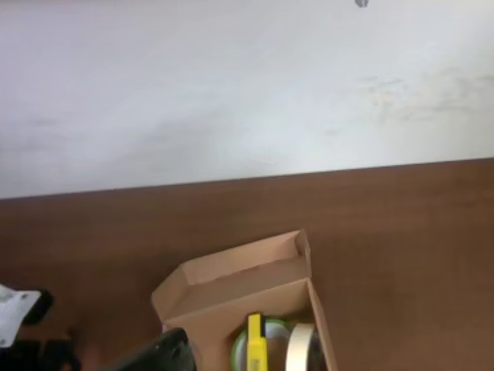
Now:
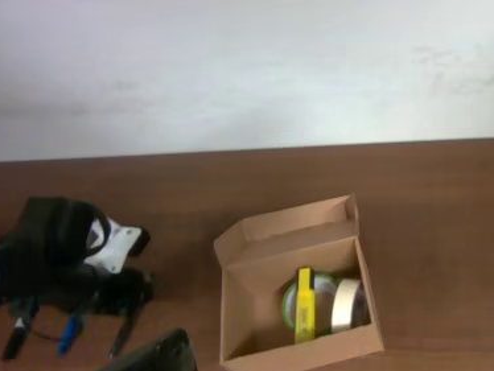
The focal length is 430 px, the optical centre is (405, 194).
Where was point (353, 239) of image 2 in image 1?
[305, 281]
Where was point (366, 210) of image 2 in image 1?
[317, 244]
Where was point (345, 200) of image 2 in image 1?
[295, 235]
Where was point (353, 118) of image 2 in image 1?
[300, 147]
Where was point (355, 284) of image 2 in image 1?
[310, 329]
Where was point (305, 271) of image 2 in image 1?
[255, 317]
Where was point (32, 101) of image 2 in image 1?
out of view
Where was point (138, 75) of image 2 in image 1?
[56, 111]
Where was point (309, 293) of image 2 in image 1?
[260, 342]
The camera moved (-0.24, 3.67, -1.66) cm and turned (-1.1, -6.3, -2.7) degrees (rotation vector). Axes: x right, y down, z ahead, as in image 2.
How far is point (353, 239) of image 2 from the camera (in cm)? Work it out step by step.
In image 1: (305, 281)
Lens distortion: small
With the camera's turn undone = (305, 281) rotated by (1.1, 6.3, 2.7) degrees = (350, 267)
Parallax in y = 267 - 239 = 28 px
Pixels from centre = 267 - 194 = 73 px
Depth = (focal length · move down - pixels from centre · move ahead) / parallax = (430 · 3.67 - 73 · (-1.66)) / 28 = (1578.1 - (-121.18)) / 28 = 1699.28 / 28 = 60.7 cm
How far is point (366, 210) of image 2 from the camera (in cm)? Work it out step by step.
In image 1: (317, 244)
Lens distortion: small
With the camera's turn undone = (317, 244) rotated by (1.1, 6.3, 2.7) degrees = (363, 232)
Parallax in y = 232 - 210 = 22 px
Pixels from centre = 232 - 194 = 38 px
Depth = (focal length · move down - pixels from centre · move ahead) / parallax = (430 · 3.67 - 38 · (-1.66)) / 22 = (1578.1 - (-63.08)) / 22 = 1641.18 / 22 = 74.6 cm
